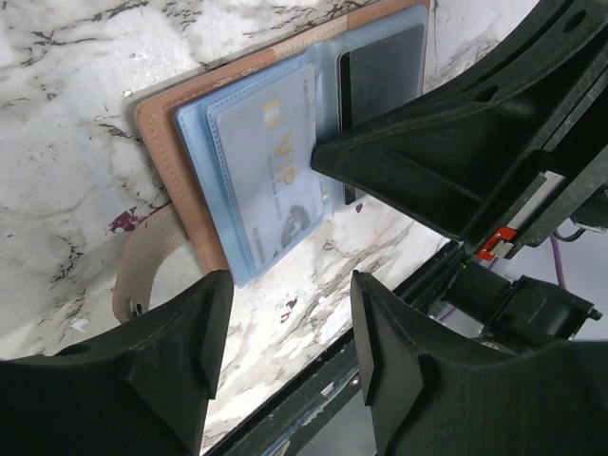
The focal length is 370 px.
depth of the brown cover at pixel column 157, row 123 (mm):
125
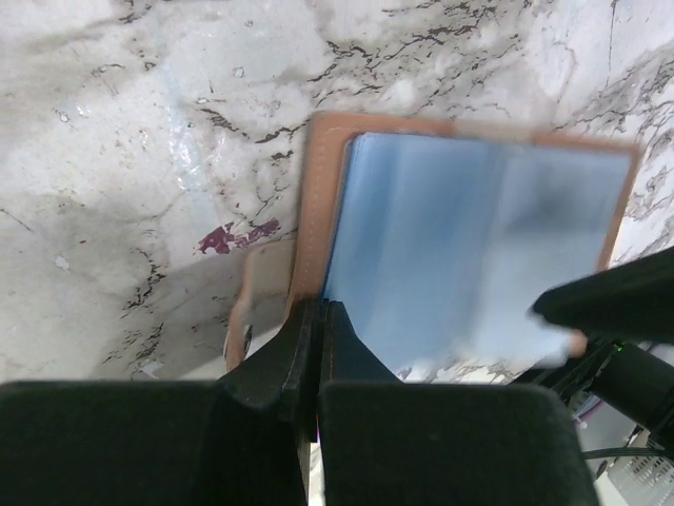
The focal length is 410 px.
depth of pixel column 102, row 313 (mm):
112
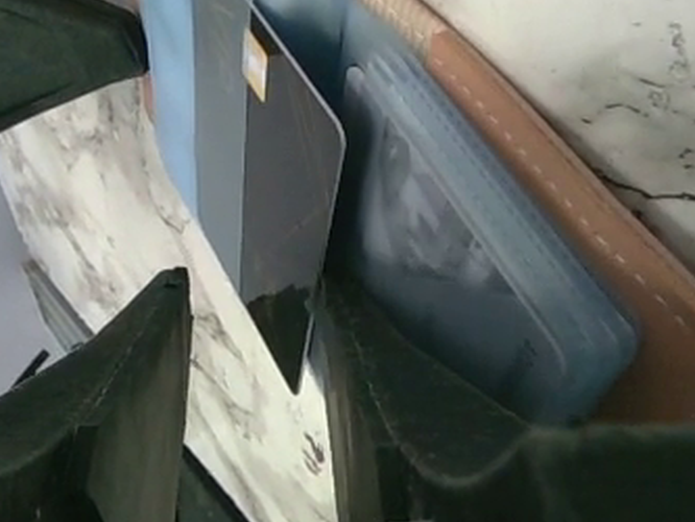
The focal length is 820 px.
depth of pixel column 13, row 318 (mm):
822
